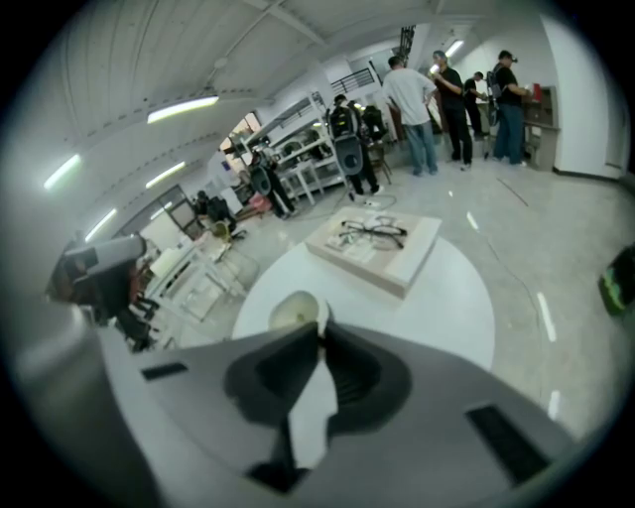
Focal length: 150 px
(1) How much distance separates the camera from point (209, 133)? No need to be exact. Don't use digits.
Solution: ten feet
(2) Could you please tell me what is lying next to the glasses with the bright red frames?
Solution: The glasses actually have dark frames rather than bright red ones, and they are resting on a pale, box-like object.
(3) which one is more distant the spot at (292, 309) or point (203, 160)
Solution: point (203, 160)
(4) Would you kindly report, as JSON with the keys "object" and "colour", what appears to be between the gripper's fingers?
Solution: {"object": "thin piece of unclear material", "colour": "white"}
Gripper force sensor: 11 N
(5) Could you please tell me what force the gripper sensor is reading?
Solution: The gripper force sensor is reading 11 N.
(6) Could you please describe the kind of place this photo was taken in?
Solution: It appears to be a large indoor workshop or lab with a shiny pale floor, strip lights and several people standing around.
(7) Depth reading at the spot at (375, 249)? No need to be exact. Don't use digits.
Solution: one foot
